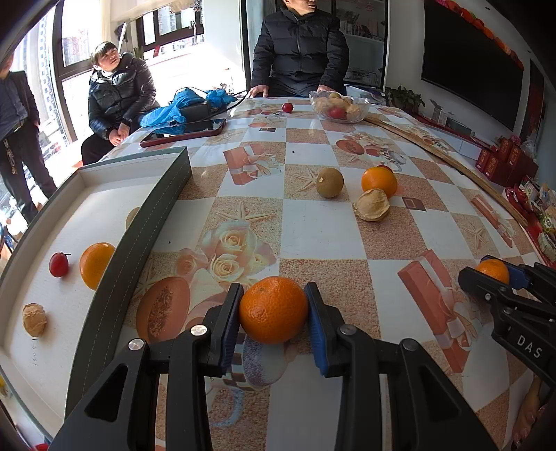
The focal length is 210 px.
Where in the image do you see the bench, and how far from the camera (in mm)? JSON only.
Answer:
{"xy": [327, 236], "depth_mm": 159}

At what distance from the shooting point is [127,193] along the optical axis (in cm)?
20.7

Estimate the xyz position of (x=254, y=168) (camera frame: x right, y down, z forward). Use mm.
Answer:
(-20, -75, 227)

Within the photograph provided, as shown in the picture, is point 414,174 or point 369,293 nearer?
point 369,293

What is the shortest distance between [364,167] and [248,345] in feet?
0.745

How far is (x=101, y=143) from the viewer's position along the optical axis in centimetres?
93.5

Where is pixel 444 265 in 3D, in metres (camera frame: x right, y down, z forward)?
(0.143, 0.024, 0.134)

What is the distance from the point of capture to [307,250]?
0.150m

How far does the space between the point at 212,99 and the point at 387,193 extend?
0.444 metres

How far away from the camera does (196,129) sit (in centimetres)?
32.7

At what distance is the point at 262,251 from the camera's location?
0.150 m

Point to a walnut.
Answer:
(34, 319)

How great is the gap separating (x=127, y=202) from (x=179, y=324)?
162 millimetres

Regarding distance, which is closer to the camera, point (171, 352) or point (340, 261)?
point (171, 352)

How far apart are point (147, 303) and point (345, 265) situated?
0.138 meters

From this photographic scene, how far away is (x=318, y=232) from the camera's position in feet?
0.531

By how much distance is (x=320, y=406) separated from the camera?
8.1cm

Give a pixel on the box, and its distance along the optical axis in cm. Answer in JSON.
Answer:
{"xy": [104, 194], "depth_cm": 21.2}

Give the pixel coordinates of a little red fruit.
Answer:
(58,264)

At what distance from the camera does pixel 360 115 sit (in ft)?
1.084

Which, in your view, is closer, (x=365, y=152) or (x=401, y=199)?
(x=401, y=199)
